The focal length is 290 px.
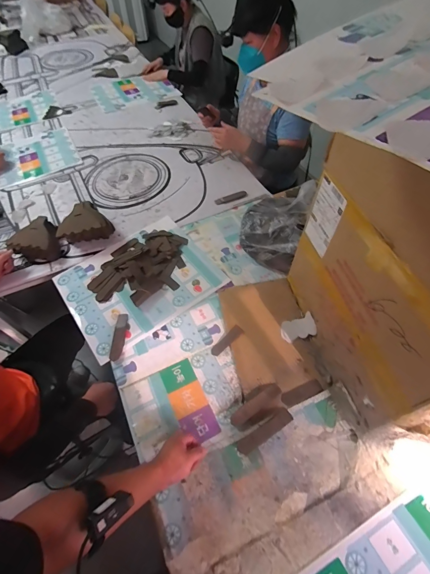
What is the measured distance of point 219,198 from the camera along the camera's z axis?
1130mm

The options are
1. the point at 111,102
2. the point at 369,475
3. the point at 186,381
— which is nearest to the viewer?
the point at 369,475

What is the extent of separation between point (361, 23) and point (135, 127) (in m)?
1.26

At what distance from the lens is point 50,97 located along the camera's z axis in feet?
5.47

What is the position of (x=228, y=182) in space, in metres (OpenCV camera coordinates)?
(0.053, -0.426, 1.191)

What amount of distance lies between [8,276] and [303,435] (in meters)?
0.99

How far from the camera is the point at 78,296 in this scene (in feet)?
2.99

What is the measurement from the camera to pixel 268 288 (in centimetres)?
89.9

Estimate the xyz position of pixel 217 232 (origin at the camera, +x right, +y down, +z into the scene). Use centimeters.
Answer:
(1.0, -19.3, 103.5)

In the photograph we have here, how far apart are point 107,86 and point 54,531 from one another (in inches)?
79.92

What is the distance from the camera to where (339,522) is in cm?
56.9

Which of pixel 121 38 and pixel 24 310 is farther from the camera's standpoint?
pixel 121 38

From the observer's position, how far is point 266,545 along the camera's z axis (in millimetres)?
562

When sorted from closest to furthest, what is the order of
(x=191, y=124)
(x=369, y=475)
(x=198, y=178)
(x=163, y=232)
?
(x=369, y=475)
(x=163, y=232)
(x=198, y=178)
(x=191, y=124)

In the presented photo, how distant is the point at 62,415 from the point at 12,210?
824 mm

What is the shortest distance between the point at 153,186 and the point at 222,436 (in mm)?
946

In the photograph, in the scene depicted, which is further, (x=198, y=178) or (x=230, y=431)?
(x=198, y=178)

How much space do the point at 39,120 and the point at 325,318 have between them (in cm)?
171.4

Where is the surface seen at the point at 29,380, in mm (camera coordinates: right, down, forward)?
(-539, 272, 855)

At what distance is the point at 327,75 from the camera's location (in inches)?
12.95

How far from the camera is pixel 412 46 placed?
13.50 inches

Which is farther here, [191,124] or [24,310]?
[24,310]

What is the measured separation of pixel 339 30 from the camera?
40.7cm
